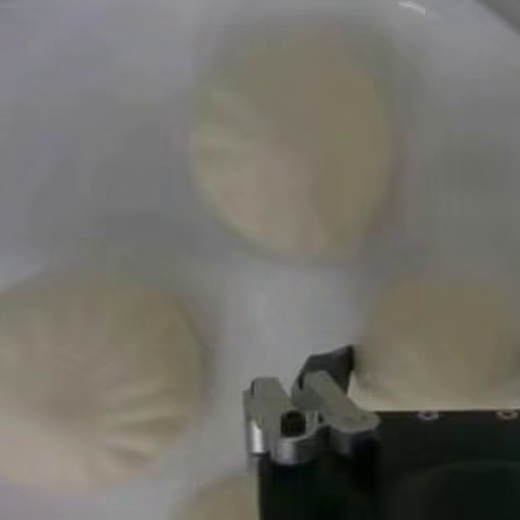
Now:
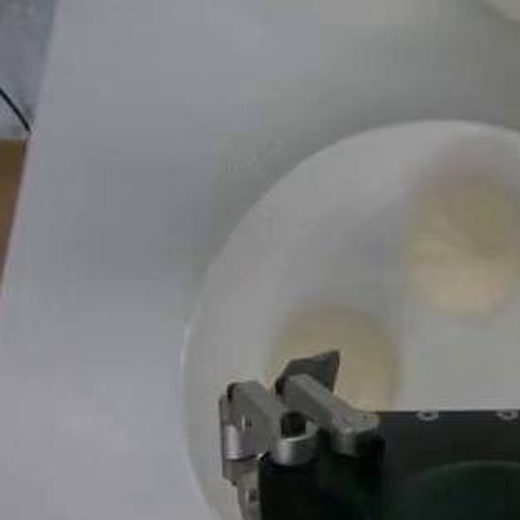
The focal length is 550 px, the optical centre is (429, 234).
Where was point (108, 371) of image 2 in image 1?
out of view
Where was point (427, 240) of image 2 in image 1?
[235, 134]
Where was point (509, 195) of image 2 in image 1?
[363, 52]
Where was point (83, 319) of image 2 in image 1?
out of view
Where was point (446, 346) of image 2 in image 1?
[288, 303]
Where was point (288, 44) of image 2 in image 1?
out of view
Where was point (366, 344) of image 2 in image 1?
[152, 311]
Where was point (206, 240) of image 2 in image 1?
out of view
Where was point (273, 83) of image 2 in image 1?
out of view
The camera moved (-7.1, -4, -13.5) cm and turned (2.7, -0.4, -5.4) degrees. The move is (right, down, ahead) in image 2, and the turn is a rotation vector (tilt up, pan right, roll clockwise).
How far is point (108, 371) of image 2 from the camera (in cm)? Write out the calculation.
In image 1: out of view, so can't triangulate
Depth ≈ 32.5 cm
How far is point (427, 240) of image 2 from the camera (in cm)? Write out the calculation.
In image 1: (235, 134)
Lens distortion: small
Without the rotation = (235, 134) rotated by (-2.7, 0.4, 5.4) degrees = (250, 143)
Parallax in x = 250 − 427 = -177 px
Pixels from centre = 250 − 429 = -179 px
Depth = (focal length × move right − pixels from centre × move ahead) / parallax = (550 × (-7.1) − (-179) × (-13.5)) / (-177) = (-3905 − 2416.5) / (-177) = -6321.5 / (-177) = 35.7 cm
